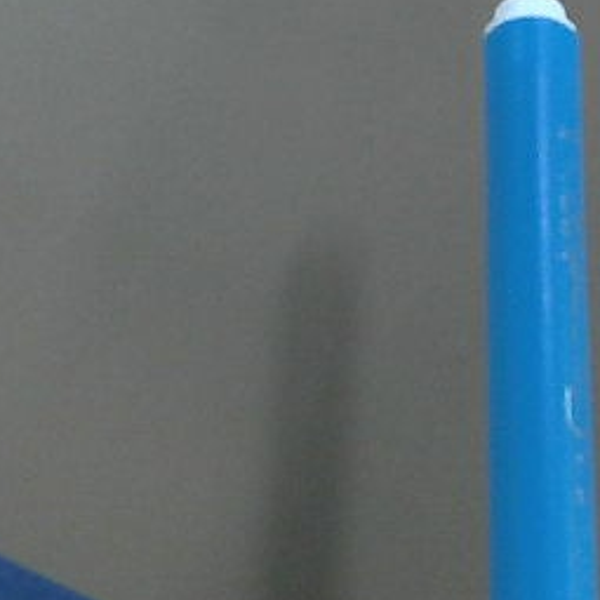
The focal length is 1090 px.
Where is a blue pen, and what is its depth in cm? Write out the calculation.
Pixel: (532, 57)
Edges: (491, 358), (587, 357)
Size in pixels = √((587 - 491)² + (358 - 357)²) = 96 px
Physical size ≈ 1.4 cm
Distance = focal length · physical size / size in pixels = 1090 · 1.4 / 96 = 15.9 cm
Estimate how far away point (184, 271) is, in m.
0.258
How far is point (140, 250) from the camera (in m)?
0.261
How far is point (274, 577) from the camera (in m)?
0.235
